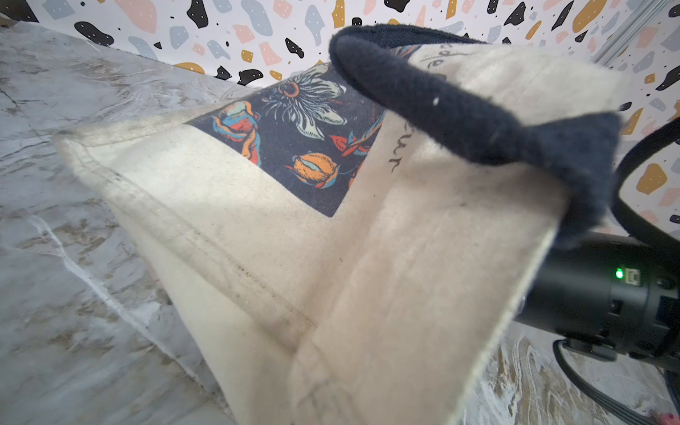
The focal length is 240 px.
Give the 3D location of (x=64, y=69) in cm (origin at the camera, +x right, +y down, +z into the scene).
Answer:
(-36.9, -18.0, 33.3)

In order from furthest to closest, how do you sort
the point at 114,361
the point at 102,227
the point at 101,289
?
the point at 102,227, the point at 101,289, the point at 114,361

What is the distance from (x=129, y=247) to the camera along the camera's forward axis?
0.220 metres

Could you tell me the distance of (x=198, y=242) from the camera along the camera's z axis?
4.50 inches

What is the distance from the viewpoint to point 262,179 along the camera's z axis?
138mm

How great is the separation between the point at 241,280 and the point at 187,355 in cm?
13.3

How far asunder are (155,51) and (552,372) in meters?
0.774

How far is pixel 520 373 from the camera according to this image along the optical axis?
0.292 m

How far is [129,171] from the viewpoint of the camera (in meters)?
0.126

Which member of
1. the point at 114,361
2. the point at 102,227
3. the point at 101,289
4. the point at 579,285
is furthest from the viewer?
the point at 102,227

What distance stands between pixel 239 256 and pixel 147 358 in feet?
0.461

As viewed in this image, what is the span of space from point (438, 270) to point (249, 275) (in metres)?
0.081

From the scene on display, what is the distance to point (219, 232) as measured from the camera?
118mm

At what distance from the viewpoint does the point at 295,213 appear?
5.17 inches

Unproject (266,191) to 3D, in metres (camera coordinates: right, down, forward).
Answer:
(-0.041, -0.010, 0.135)

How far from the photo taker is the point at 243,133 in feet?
0.506

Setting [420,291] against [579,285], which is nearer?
[420,291]

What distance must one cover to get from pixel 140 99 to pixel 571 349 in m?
0.504

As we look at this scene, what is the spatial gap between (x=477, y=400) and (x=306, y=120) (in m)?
0.305

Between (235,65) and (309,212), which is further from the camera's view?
(235,65)

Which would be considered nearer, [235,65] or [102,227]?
[102,227]

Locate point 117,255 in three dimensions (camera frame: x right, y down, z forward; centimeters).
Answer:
(-19.6, 3.6, 21.3)

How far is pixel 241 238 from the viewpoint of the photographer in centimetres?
11.9
